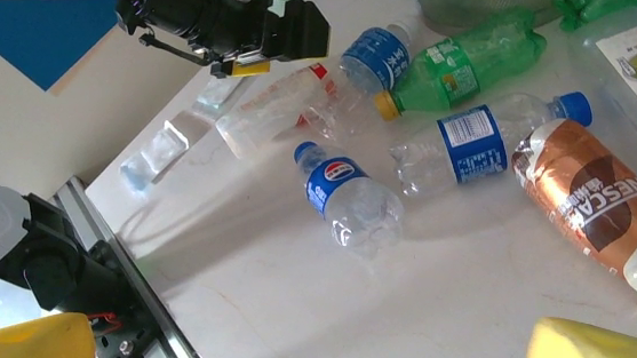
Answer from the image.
Would you say the green bottle @ (467, 63) is less than 0.2 m from the gripper's fingertips? Write 1 for yes and 0 for no.
0
Sideways, where's the Pepsi bottle @ (358, 203) compared to the fingertips?
0.040 m right, approximately.
How far away from the viewer does the Pepsi bottle @ (358, 203) sit?
About 0.362 m.
